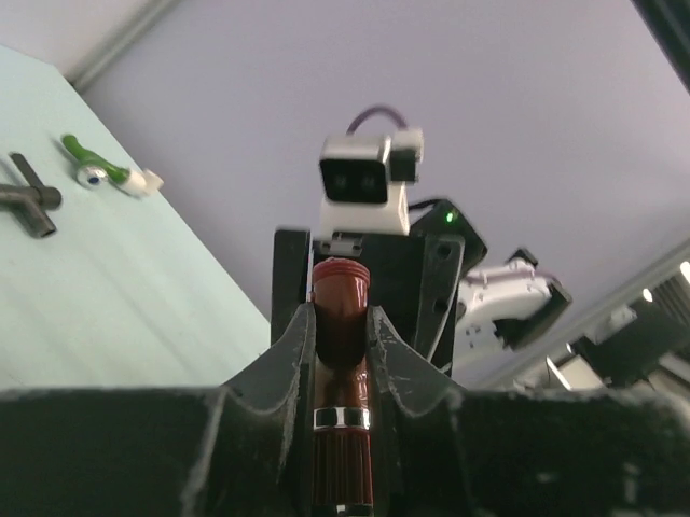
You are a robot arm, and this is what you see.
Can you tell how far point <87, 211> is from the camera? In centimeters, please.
about 57.1 centimeters
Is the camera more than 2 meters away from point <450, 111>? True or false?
false
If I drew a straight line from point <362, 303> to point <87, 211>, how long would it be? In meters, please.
about 0.569 meters
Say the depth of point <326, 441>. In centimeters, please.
about 11.5 centimeters
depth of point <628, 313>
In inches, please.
about 38.3 inches
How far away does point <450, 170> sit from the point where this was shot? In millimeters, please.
about 838 millimeters
